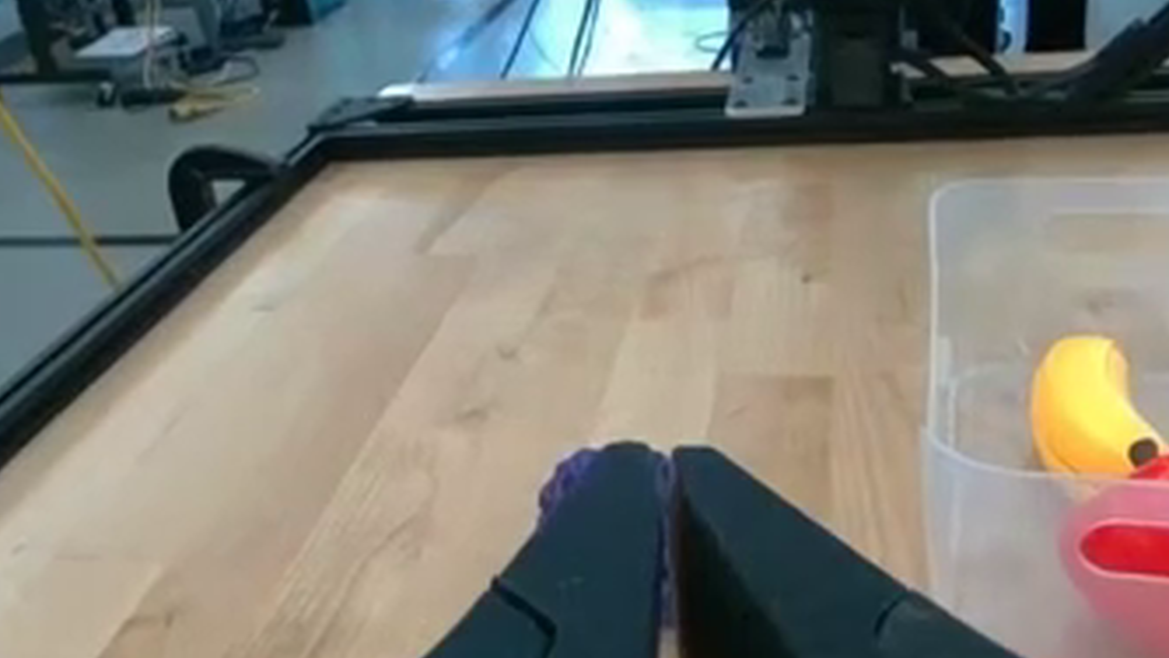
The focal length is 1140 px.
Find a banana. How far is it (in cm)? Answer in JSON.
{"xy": [1097, 439], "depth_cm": 36.2}
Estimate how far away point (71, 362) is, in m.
0.543
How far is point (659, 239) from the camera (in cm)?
62.0
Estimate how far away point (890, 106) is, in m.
0.712
